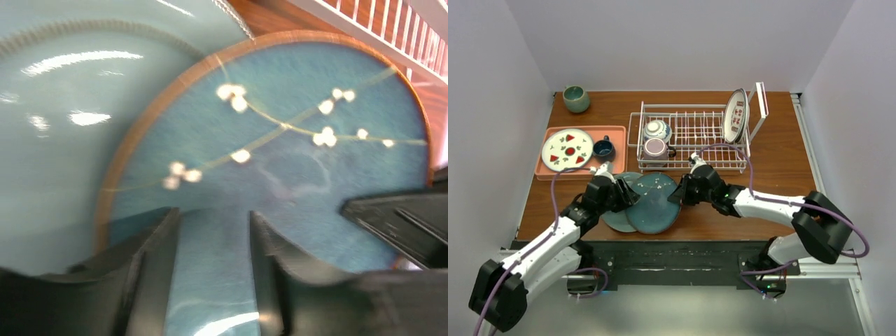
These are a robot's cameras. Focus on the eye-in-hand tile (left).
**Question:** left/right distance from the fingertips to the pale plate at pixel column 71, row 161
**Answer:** left 7.0 centimeters

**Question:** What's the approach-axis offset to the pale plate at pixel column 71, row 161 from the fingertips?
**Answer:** 1.3 centimeters

